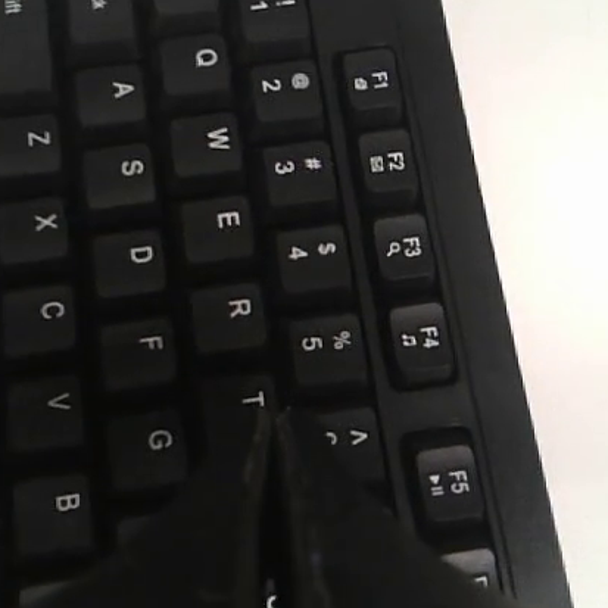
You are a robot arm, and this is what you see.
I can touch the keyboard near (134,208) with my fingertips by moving 0.028 m to the left, 0.038 m up and 0.048 m forward.
